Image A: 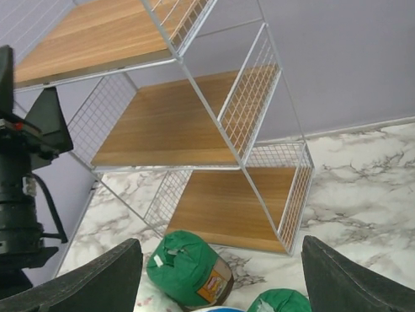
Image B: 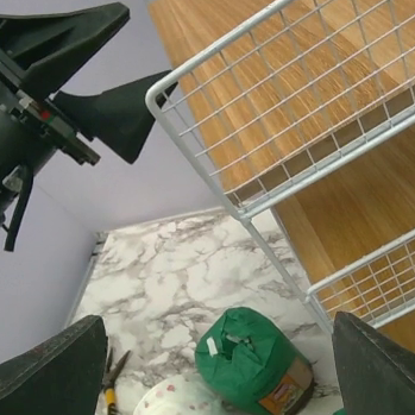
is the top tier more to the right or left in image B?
Right
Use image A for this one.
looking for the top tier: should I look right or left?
Left
